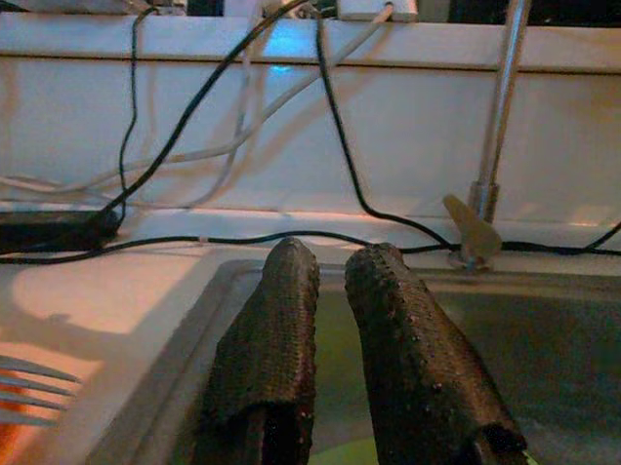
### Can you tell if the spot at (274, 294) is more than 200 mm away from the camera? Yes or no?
no

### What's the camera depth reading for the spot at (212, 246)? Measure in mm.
approx. 437 mm

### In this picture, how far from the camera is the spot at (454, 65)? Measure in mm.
approx. 379 mm

